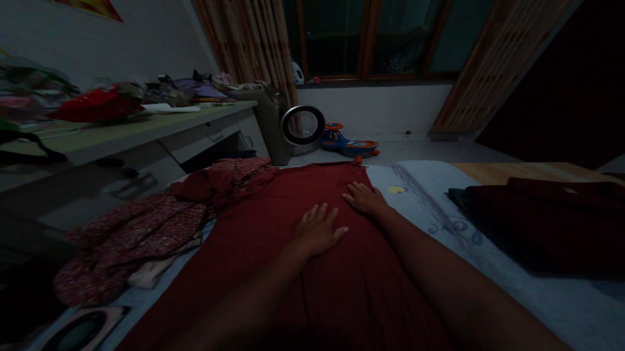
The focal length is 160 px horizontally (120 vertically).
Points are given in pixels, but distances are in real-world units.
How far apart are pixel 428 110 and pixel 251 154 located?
2.21 meters

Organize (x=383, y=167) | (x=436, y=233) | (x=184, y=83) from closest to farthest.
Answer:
1. (x=436, y=233)
2. (x=383, y=167)
3. (x=184, y=83)

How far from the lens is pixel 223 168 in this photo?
0.58 m

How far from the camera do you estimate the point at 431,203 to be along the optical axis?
419 mm

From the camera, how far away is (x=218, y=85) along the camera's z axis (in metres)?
1.20

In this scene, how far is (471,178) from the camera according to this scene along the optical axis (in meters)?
0.49

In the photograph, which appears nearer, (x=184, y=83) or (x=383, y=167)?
(x=383, y=167)

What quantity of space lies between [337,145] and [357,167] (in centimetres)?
139.8

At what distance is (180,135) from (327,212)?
0.59 meters

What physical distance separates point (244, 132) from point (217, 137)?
0.26 metres

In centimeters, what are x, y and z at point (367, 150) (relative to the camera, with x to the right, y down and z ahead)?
(57.5, -34.7, 161.4)

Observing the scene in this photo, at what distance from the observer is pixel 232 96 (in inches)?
46.05

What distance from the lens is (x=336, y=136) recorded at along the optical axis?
71.77 inches

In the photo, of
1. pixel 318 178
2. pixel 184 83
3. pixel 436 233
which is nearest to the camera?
pixel 436 233

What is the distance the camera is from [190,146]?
599 mm

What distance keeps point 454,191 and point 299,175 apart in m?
0.46

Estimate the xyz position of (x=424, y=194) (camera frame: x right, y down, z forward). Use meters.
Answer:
(0.331, 0.073, 0.450)

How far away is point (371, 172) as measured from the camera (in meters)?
0.61

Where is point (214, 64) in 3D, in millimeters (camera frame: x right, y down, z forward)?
(-887, -1344, 1447)

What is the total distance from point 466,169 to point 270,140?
1.34 metres

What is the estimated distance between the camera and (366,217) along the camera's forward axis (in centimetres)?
39.8

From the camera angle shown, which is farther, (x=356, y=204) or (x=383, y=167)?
(x=383, y=167)
